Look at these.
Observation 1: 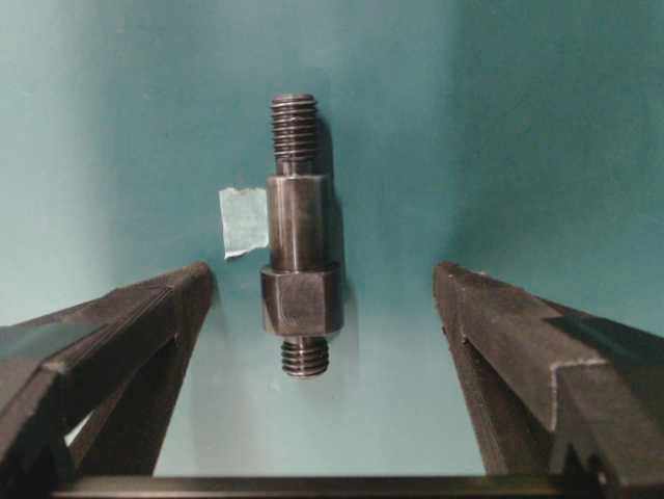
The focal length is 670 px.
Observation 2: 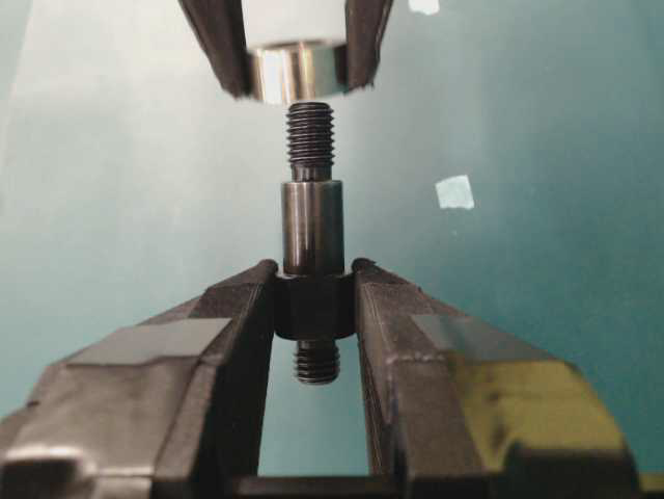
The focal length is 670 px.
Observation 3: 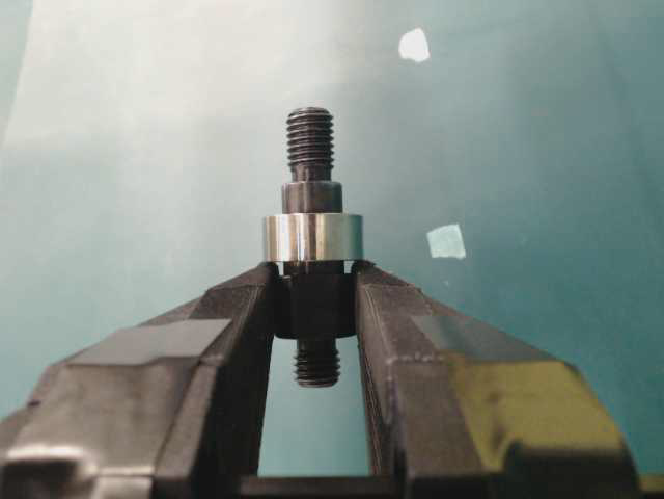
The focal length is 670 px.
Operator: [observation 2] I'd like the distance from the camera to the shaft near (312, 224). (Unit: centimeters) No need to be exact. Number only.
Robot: 16
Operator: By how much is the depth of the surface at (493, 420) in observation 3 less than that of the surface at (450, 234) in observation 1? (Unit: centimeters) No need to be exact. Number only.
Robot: 10
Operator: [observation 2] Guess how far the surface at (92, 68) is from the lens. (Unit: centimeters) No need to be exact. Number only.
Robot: 29
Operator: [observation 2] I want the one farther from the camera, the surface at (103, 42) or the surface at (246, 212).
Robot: surface at (103, 42)
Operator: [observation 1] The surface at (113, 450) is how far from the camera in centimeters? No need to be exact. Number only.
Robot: 12
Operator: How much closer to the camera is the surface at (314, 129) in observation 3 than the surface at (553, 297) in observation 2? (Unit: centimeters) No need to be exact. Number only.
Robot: 5
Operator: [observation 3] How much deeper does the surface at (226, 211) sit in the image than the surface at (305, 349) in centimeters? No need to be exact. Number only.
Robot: 9
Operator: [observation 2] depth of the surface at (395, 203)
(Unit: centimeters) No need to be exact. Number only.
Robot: 23
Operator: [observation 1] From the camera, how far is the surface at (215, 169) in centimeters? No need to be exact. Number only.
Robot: 16
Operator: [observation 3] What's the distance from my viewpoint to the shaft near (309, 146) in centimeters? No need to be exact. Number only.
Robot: 16
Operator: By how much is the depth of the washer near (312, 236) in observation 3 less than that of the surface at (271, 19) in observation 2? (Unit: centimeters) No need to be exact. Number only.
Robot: 12
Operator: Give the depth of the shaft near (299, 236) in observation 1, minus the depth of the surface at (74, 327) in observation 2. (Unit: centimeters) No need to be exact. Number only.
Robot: -9
